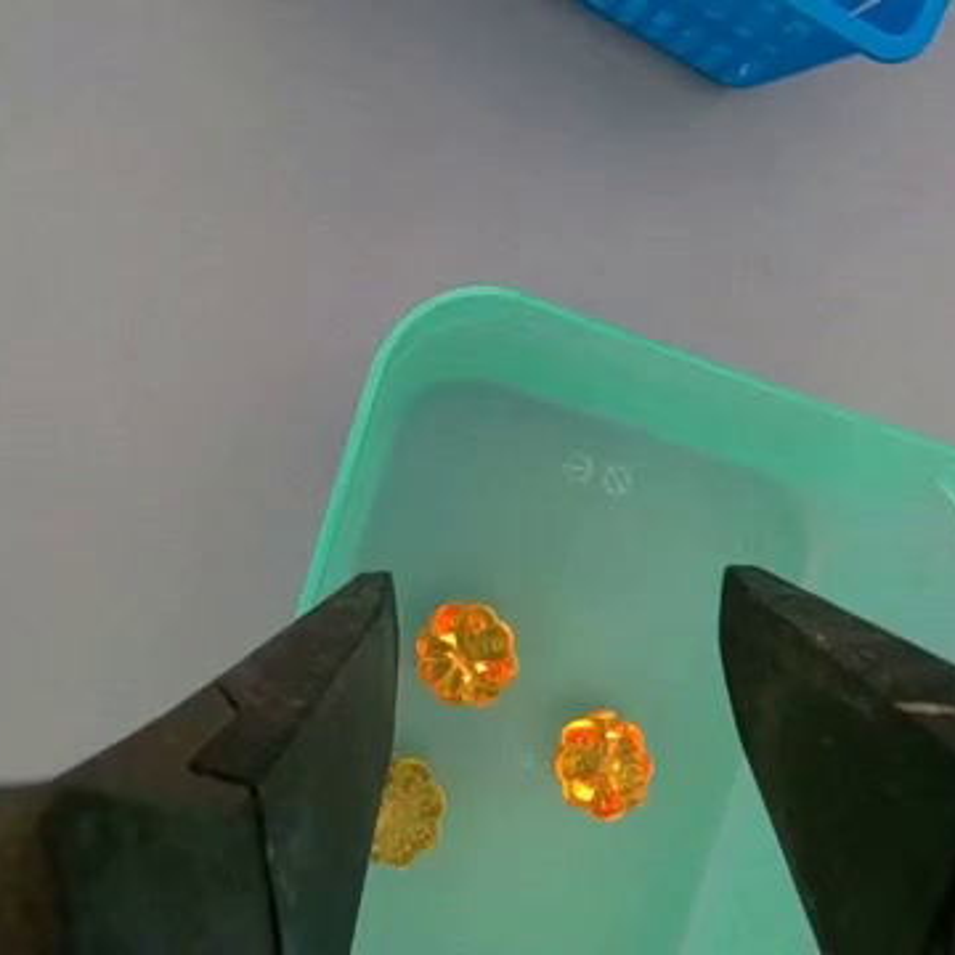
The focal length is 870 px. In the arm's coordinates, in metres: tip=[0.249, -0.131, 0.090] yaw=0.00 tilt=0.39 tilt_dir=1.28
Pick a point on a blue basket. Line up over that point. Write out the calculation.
Blue basket: pixel (752, 41)
Spot straight below the gripper: (475, 564)
Error right in the picture: about 0.054 m
Error up in the picture: about 0.110 m
Picture right, in the arm's axes = (cos(yaw), sin(yaw)) = (cos(0.00), sin(0.00)) = (1.000, 0.000)
Picture up, in the arm's axes = (-sin(yaw), cos(yaw)) = (0.000, 1.000)
Move = error right * picture right + error up * picture up = 0.054 * (1.000, 0.000) + 0.110 * (0.000, 1.000) = (0.054, 0.110) m
New position = tip + move = (0.249, -0.131) + (0.054, 0.110) = (0.303, -0.021) m
Distance to move = sqrt(0.054^2 + 0.110^2) = 0.123 m
Lined up to begin with (within 0.02 m)? 0.123 >= 0.02, so no
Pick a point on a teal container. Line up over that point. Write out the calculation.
Teal container: pixel (574, 465)
Spot straight below the gripper: (475, 564)
Error right in the picture: about 0.024 m
Error up in the picture: about 0.023 m
Picture right, in the arm's axes = (cos(yaw), sin(yaw)) = (cos(0.00), sin(0.00)) = (1.000, 0.000)
Picture up, in the arm's axes = (-sin(yaw), cos(yaw)) = (0.000, 1.000)
Move = error right * picture right + error up * picture up = 0.024 * (1.000, 0.000) + 0.023 * (0.000, 1.000) = (0.024, 0.023) m
New position = tip + move = (0.249, -0.131) + (0.024, 0.023) = (0.273, -0.108) m
Distance to move = sqrt(0.024^2 + 0.023^2) = 0.033 m
Lined up to begin with (within 0.02 m)? 0.033 >= 0.02, so no
